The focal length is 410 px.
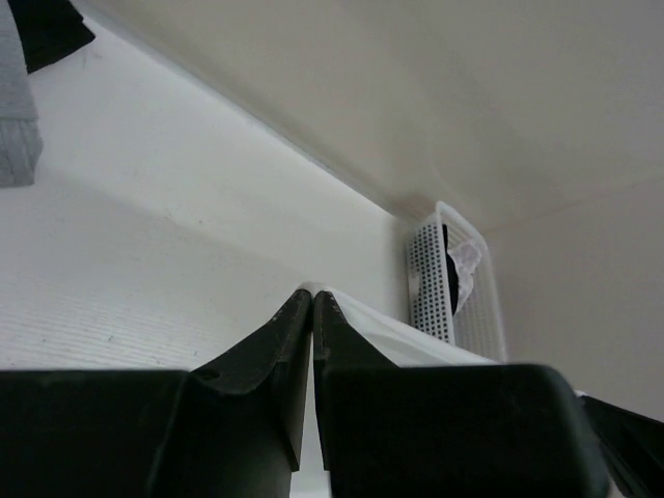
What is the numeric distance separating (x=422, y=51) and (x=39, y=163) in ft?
1.54

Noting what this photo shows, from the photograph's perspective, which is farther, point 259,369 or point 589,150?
point 589,150

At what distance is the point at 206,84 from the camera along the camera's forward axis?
574mm

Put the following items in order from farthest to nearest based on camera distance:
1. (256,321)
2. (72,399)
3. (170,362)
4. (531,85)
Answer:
1. (531,85)
2. (256,321)
3. (170,362)
4. (72,399)

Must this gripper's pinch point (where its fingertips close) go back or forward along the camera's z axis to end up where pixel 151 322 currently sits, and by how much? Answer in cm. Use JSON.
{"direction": "forward", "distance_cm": 27.6}

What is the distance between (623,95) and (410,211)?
42.0cm

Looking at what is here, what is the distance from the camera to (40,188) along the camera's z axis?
15.00 inches

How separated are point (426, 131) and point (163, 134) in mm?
415

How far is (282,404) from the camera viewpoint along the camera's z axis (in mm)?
79

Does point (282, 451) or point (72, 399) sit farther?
point (282, 451)

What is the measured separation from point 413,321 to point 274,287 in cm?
33.8

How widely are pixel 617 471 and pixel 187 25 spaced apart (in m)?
0.66

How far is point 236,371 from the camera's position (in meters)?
0.07

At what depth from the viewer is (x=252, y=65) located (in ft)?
1.85

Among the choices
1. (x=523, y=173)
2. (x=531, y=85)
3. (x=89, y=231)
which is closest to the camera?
(x=89, y=231)

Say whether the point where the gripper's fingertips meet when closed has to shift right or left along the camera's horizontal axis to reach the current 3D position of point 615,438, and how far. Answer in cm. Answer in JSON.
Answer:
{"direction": "right", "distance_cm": 24.9}

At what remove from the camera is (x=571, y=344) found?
792 millimetres

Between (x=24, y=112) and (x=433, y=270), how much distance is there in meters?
0.66

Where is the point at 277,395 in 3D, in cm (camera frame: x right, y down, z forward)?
(-0.9, 2.6, 7.3)

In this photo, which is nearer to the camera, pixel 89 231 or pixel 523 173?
pixel 89 231

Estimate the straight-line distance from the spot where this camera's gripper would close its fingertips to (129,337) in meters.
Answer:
0.33

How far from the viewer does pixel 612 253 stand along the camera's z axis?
2.593ft

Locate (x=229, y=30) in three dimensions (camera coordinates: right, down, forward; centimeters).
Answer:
(-12.2, -28.9, 51.7)

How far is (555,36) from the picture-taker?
1.666 ft

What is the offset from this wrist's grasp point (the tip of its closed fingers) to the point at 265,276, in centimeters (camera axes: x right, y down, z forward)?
(-7.7, 1.3, 41.0)

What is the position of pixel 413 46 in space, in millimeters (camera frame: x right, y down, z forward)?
(117, -275, 529)

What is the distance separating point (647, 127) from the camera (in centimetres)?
64.4
